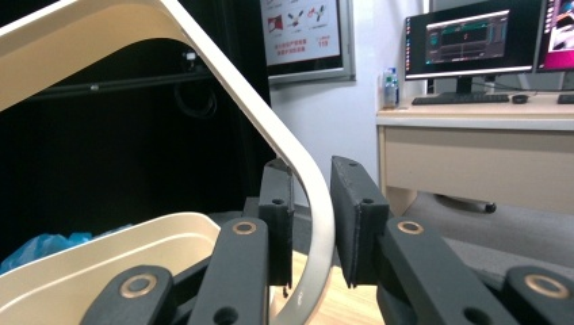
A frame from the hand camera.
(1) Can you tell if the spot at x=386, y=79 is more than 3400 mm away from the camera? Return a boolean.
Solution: false
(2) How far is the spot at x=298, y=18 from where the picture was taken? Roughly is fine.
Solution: Somewhere near 159 cm.
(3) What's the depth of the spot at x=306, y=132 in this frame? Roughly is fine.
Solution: Roughly 183 cm from the viewpoint.
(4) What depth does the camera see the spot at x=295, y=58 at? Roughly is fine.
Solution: It's 168 cm away.
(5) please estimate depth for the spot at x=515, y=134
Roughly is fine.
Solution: I'd say 118 cm.
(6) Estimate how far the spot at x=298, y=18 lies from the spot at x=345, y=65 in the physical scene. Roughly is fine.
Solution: ~38 cm
